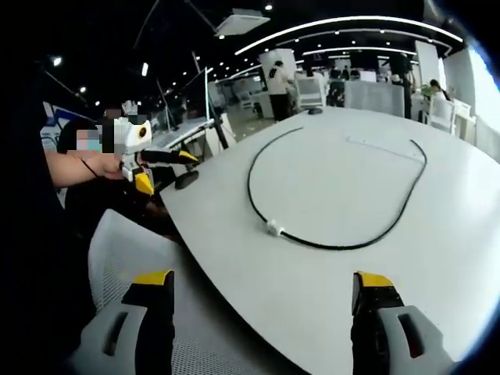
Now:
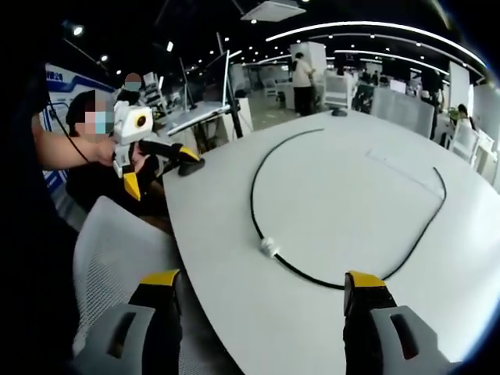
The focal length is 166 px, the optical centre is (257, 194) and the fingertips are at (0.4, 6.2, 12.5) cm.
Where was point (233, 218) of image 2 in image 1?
[235, 211]
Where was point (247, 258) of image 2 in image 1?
[255, 241]
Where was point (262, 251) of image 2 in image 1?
[269, 232]
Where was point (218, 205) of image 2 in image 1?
[219, 204]
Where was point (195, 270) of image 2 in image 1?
[209, 263]
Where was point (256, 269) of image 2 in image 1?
[266, 248]
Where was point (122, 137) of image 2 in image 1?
[127, 147]
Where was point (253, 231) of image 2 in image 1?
[256, 218]
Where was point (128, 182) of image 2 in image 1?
[141, 180]
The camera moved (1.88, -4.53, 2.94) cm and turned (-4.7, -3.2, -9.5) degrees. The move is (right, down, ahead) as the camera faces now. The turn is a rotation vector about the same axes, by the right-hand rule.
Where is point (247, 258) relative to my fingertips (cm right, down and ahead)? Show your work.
Match in image 1: (255, 241)
Lens distortion: small
Without the rotation = (255, 241) rotated by (4.7, 3.2, 9.5) degrees = (258, 226)
Disparity in y = 226 - 258 = -32 px
Pixels from centre = 226 - 194 = 32 px
Depth = (focal length * move down - pixels from centre * move ahead) / disparity = (166 * (-4.53) - 32 * 2.94) / (-32) = (-751.98 - 94.08) / (-32) = -846.06 / (-32) = 26.4 cm
Right of the camera: about -1.7 cm
Down from the camera: about 10.8 cm
From the fingertips = (right, down, depth) - fingertips = (-1.7, 10.8, 26.4) - (0.4, 6.2, 12.5) = (-2.1, 4.6, 13.9) cm
Between the fingers? no
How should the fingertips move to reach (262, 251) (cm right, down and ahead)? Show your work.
Match in image 1: (269, 232)
Lens distortion: small
Without the rotation = (269, 232) rotated by (4.7, 3.2, 9.5) degrees = (273, 220)
Disparity in y = 220 - 251 = -31 px
Pixels from centre = 220 - 194 = 26 px
Depth = (focal length * move down - pixels from centre * move ahead) / disparity = (166 * (-4.53) - 26 * 2.94) / (-31) = (-751.98 - 76.44) / (-31) = -828.42 / (-31) = 26.7 cm
Right of the camera: about 0.9 cm
Down from the camera: about 9.6 cm
From the fingertips = (right, down, depth) - fingertips = (0.9, 9.6, 26.7) - (0.4, 6.2, 12.5) = (0.5, 3.4, 14.2) cm
Between the fingers? no
